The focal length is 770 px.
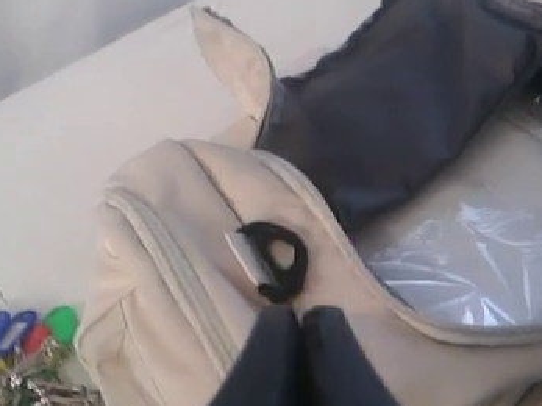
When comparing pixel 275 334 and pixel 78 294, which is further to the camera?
pixel 78 294

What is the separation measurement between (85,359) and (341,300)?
24.9cm

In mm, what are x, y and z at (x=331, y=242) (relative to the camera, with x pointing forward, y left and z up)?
(378, -30, -19)

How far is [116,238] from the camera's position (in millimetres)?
409

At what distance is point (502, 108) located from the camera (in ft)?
1.986

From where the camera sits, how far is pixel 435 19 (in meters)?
0.625

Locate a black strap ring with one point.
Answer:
(278, 263)

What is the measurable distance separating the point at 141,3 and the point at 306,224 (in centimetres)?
60.2

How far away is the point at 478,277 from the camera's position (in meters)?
0.494

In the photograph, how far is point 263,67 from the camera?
49.3 cm

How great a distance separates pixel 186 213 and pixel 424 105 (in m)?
0.246

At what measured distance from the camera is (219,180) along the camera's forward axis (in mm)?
419

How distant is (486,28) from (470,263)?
0.181 m

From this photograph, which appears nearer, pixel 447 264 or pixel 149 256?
pixel 149 256

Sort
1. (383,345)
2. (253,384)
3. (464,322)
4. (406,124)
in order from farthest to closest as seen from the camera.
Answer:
(406,124), (464,322), (383,345), (253,384)

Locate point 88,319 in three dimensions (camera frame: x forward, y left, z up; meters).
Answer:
(0.553, 0.129, -0.082)

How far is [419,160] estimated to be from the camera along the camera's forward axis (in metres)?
0.545

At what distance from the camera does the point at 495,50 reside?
1.792 ft
